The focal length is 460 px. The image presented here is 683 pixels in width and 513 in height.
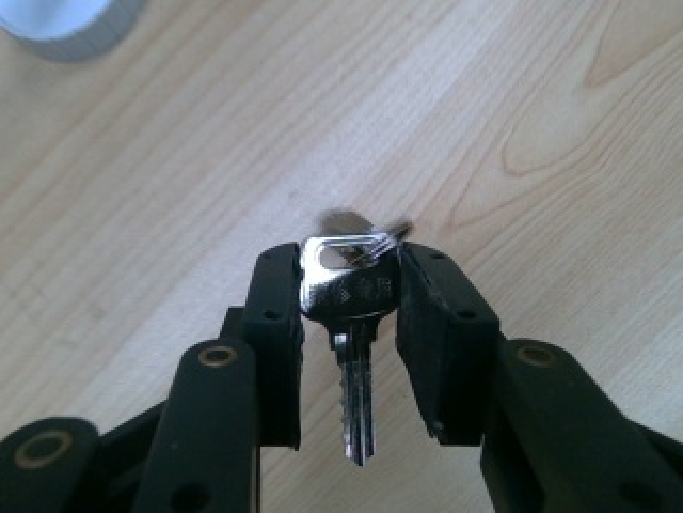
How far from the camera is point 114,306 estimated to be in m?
0.165

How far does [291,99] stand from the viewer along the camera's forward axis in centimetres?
17.1

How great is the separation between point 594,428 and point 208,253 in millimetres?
136

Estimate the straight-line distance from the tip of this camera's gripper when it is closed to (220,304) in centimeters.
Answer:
7.0

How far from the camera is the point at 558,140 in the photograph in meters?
0.170

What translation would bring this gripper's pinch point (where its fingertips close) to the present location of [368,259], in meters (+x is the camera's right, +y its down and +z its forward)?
(0.005, -0.006, -0.001)

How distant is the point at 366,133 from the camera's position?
17.0 centimetres

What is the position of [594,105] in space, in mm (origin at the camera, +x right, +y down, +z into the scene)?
(89, -53, 171)

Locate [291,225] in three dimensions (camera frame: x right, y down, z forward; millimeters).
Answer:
(-19, -11, 167)

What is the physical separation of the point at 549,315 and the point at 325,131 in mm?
102

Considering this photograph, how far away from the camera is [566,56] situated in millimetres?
172

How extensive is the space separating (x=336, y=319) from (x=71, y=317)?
0.114 m

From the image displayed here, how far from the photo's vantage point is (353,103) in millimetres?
171

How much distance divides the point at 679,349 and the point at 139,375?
18.7 cm

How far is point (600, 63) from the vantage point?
172 mm

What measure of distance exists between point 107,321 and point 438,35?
0.162m

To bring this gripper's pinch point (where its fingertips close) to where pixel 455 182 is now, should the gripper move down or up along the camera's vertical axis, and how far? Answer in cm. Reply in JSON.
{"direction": "up", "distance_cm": 3.3}

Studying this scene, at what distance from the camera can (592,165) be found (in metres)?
0.169

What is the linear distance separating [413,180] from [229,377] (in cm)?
11.9

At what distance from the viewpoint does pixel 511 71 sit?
0.172 meters

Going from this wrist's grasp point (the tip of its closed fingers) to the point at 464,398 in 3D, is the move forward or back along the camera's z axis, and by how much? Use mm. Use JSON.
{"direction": "back", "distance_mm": 33}

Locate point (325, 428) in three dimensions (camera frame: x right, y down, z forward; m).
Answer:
(-0.006, 0.060, 0.161)
